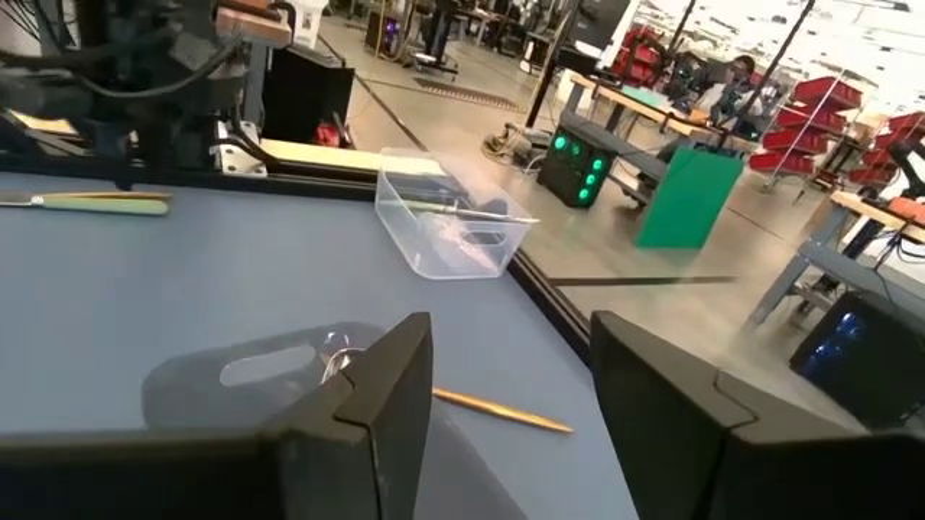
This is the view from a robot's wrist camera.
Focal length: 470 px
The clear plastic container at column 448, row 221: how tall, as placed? 7.7 centimeters
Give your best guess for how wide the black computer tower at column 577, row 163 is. 51.2 centimeters
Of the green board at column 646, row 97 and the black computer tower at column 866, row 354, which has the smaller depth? the black computer tower
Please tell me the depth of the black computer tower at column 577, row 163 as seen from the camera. 358.5 centimeters
